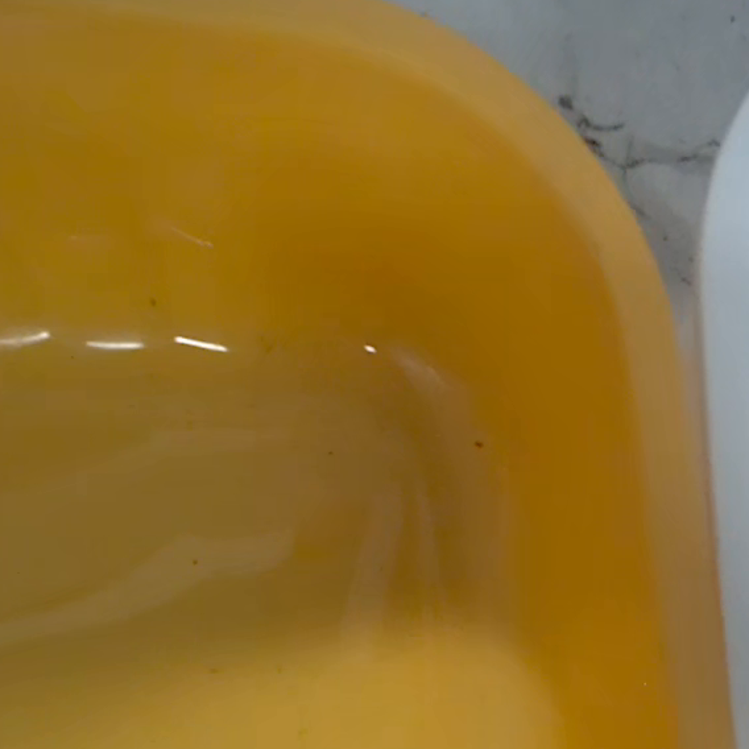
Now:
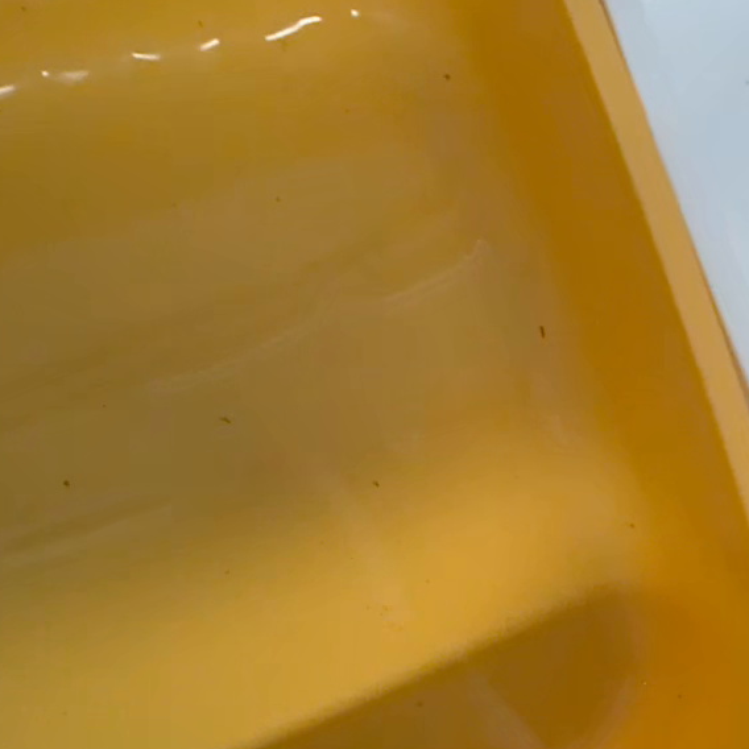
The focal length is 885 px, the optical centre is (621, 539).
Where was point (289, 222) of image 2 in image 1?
[205, 602]
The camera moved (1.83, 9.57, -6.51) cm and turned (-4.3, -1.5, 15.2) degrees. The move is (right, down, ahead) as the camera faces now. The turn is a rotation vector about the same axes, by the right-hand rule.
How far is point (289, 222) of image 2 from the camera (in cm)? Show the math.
In image 1: (205, 602)
Lens distortion: small, but non-square pixels can throw off triangulation
Estimated depth ≈ 23.1 cm
